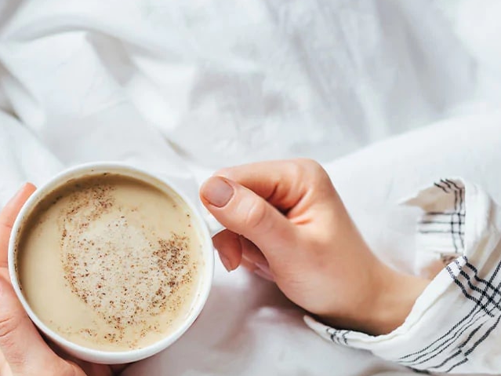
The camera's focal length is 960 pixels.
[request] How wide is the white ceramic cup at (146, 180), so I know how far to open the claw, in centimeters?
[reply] 10.0 cm
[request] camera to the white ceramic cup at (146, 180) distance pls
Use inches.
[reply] 19.0 in
